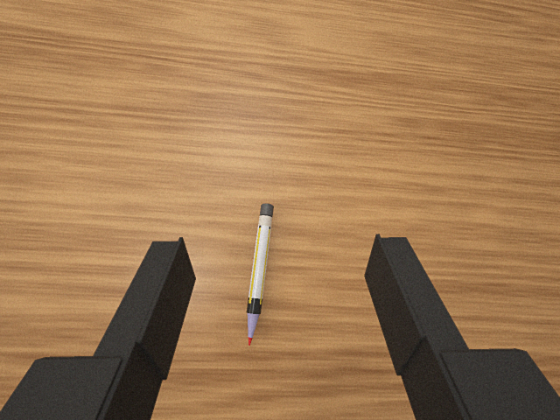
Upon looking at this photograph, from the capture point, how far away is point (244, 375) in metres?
0.199

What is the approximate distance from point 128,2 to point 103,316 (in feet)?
1.027

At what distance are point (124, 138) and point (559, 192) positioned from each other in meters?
0.433

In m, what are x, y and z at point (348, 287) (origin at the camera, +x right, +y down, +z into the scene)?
(0.058, 0.066, 0.225)

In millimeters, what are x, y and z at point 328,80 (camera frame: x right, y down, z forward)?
(52, -138, 282)

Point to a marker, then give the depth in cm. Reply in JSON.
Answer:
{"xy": [259, 268], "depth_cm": 21.0}

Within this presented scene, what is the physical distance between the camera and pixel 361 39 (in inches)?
11.91

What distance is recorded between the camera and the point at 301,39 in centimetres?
29.3

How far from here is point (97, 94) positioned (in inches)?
9.81

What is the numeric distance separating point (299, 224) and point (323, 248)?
0.097 feet

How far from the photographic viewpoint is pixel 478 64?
31.1cm

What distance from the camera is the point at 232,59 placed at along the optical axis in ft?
0.905

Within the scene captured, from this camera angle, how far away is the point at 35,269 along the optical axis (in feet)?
0.668

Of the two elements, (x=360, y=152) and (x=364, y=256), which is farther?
(x=360, y=152)

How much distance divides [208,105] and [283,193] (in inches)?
4.52

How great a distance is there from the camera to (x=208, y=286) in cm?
21.3

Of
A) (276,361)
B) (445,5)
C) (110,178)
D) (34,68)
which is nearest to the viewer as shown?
(276,361)

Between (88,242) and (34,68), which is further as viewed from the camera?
(34,68)
